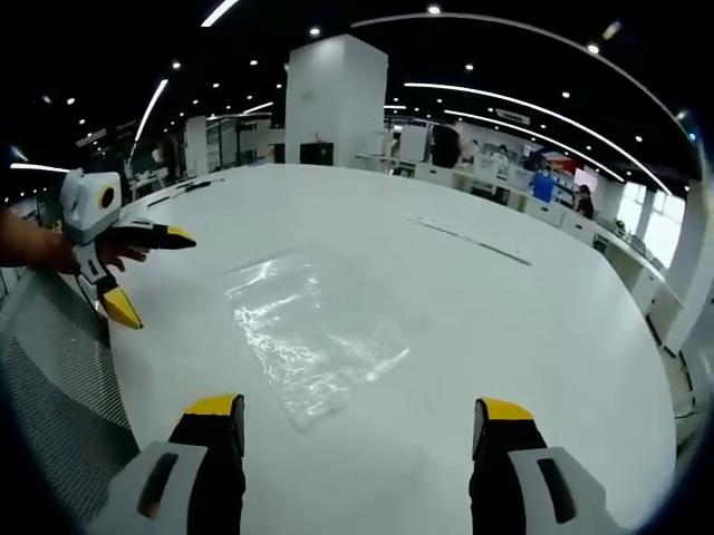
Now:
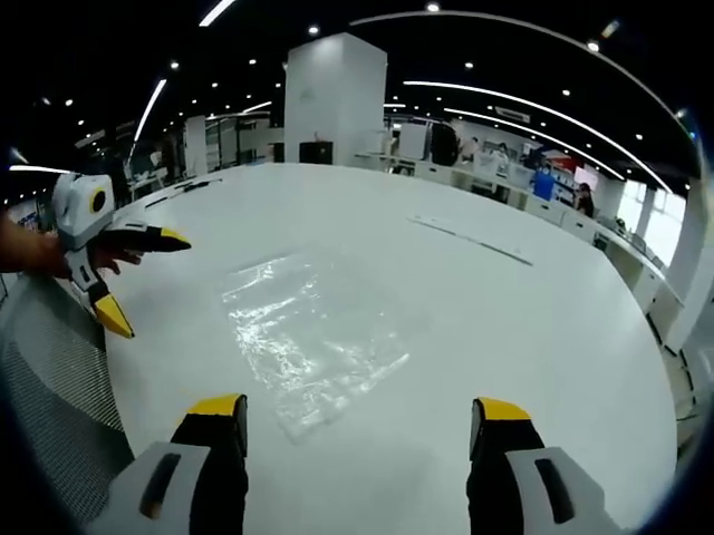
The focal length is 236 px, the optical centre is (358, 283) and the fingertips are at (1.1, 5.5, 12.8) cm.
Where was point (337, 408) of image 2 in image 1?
[342, 398]
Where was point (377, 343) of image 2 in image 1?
[380, 337]
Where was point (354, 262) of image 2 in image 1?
[355, 261]
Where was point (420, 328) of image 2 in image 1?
[420, 328]
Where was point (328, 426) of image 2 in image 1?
[333, 416]
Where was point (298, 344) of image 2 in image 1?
[303, 339]
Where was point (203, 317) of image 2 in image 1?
[208, 312]
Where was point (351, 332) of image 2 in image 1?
[355, 327]
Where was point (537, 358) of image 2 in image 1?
[534, 355]
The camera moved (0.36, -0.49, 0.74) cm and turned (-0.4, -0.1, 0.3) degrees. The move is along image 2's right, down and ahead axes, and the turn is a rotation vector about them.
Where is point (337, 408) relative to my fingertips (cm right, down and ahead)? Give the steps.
Match in image 1: (342, 398)
Lens distortion: too large to triangulate
Depth by eye ≈ 15.6 cm
Right of the camera ≈ -1.5 cm
Down from the camera ≈ 9.2 cm
From the fingertips = (right, down, depth) - fingertips = (-1.5, 9.2, 15.6) - (1.1, 5.5, 12.8) = (-2.6, 3.7, 2.8) cm
If I closed now, would that point be between the fingertips? no
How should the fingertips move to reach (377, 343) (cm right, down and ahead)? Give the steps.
Match in image 1: (380, 337)
Lens distortion: small
With the camera's turn undone = (380, 337) rotated by (0.4, 0.1, -0.3) degrees = (381, 335)
Shift in y = 335 - 343 = -8 px, too small to triangulate
Depth by eye ≈ 21.1 cm
Right of the camera ≈ 1.8 cm
Down from the camera ≈ 5.6 cm
From the fingertips = (right, down, depth) - fingertips = (1.8, 5.6, 21.1) - (1.1, 5.5, 12.8) = (0.7, 0.1, 8.3) cm
If I closed now, would that point be between the fingertips? no
